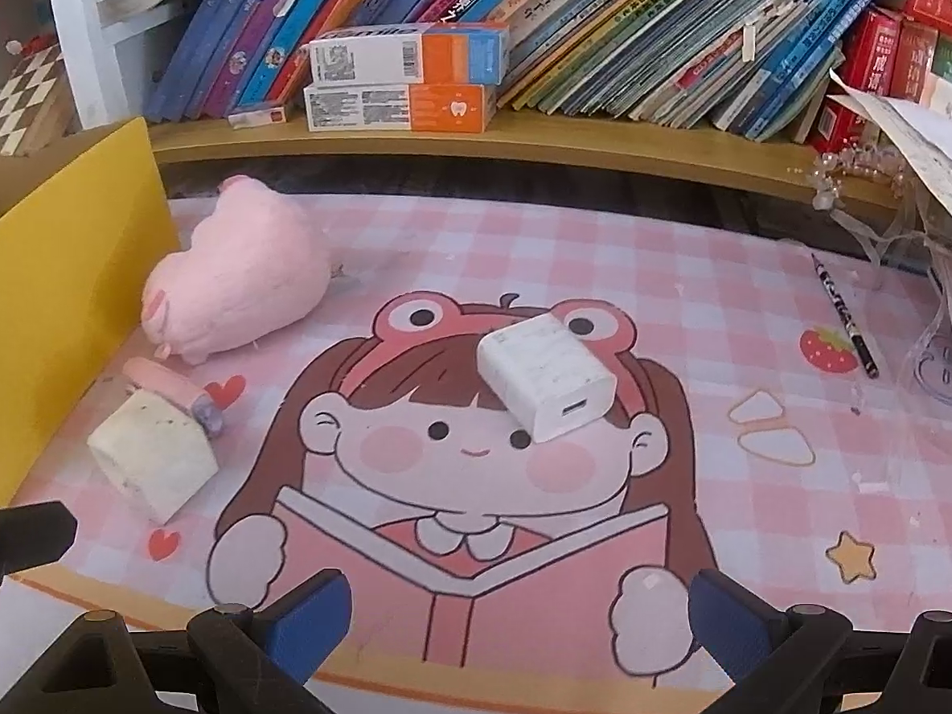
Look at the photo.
How wide does the hand have to open to take the charger seen at <549, 374>? Answer in mm. Roughly is fine.

59

Can you estimate how far the block seen at <150, 453> is from the charger seen at <549, 374>? Answer in mm. Roughly is fine.

175

